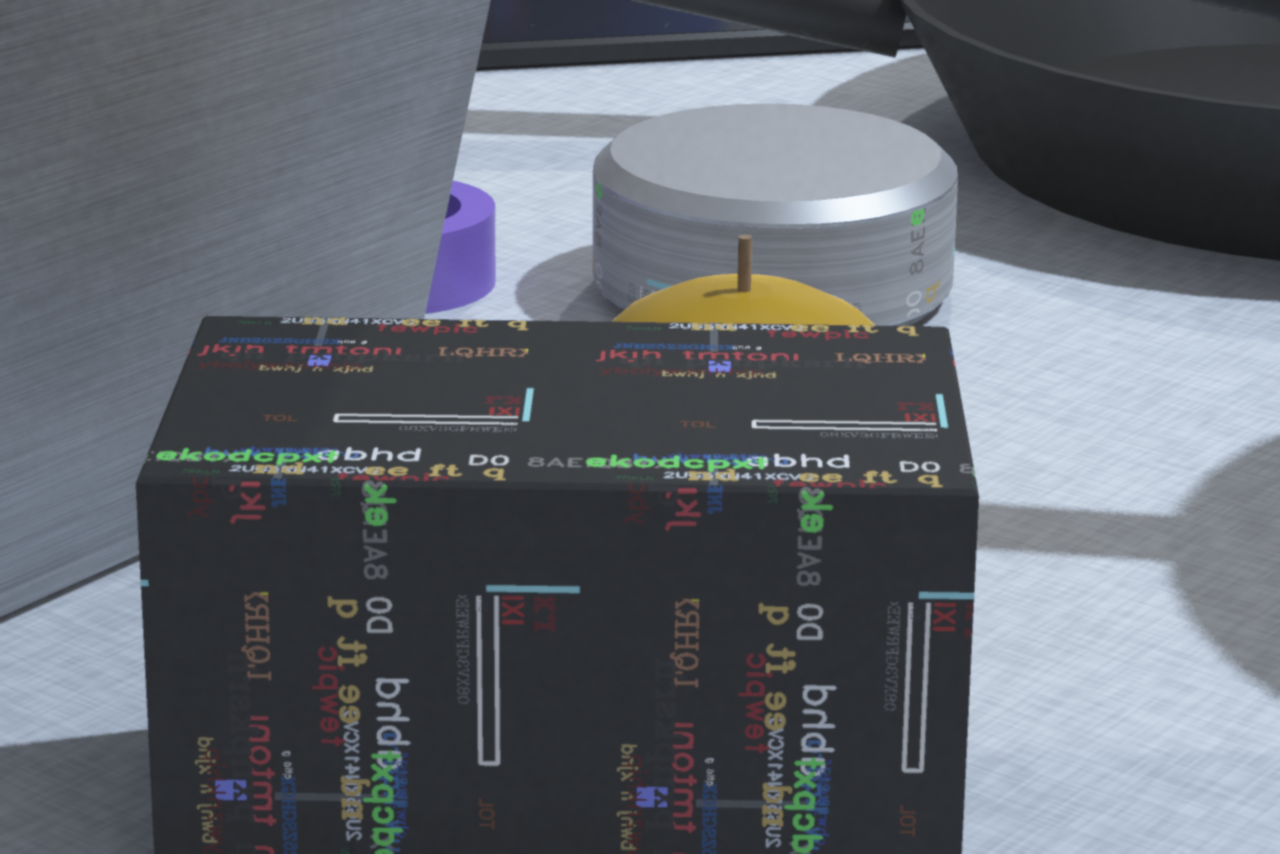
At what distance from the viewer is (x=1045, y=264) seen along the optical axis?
834 millimetres

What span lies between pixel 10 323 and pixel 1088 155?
13.06 inches

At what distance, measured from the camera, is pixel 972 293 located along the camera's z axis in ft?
2.671

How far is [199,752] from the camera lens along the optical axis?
52.5 centimetres

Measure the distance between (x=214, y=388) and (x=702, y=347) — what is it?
80mm

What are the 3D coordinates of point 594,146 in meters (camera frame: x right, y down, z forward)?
(-0.012, -0.075, 0.921)

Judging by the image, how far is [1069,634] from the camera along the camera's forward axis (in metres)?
0.639

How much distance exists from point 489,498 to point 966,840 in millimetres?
110

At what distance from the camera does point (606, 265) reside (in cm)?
79.4

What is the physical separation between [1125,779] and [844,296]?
21.0cm

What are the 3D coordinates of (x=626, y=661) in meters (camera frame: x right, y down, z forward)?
(-0.002, 0.035, 0.518)

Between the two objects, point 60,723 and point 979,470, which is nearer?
point 60,723

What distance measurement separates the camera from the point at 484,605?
1.690ft

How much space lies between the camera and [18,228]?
1.933 feet

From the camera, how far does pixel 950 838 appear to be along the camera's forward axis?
528 mm

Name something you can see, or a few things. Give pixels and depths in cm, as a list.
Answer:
- can (785, 191): 77.2 cm

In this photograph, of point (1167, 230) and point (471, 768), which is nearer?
point (471, 768)

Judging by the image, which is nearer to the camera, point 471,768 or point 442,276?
point 471,768
